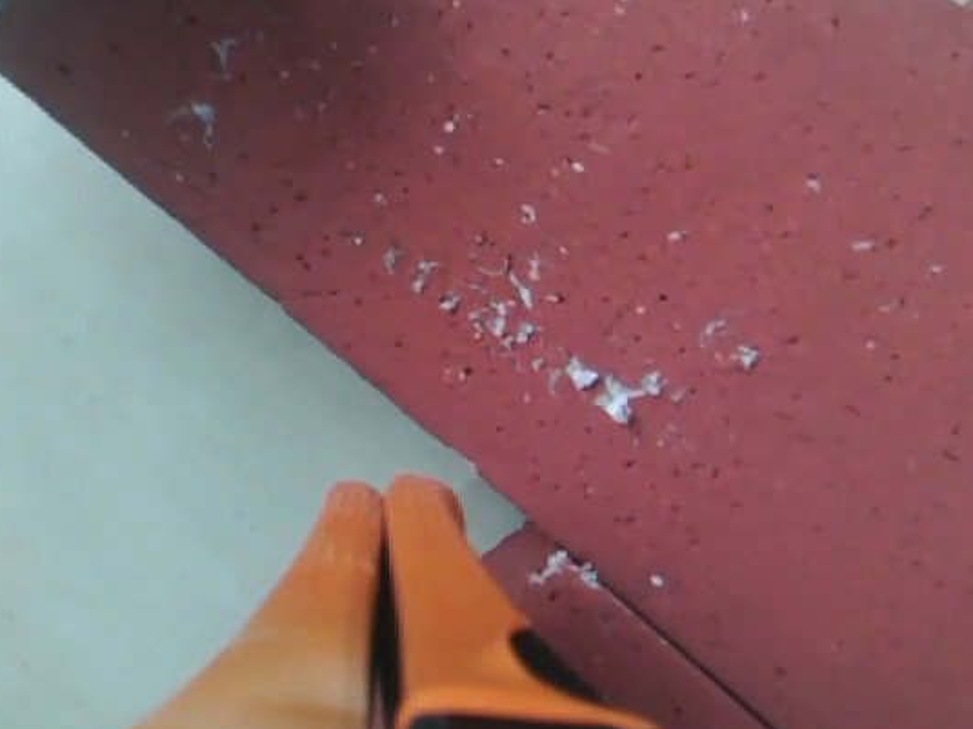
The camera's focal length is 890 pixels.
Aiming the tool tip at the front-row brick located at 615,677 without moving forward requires 41 millimeters right and 47 millimeters down.
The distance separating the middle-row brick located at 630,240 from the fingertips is 75 millimeters.
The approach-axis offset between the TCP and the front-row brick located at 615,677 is 27 millimeters.
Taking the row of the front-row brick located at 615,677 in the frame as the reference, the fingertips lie above it.
